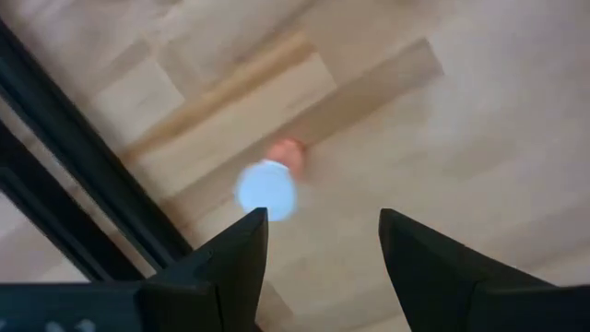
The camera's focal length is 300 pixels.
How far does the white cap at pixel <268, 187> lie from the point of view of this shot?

about 0.132 metres

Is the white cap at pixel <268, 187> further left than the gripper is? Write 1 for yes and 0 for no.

1

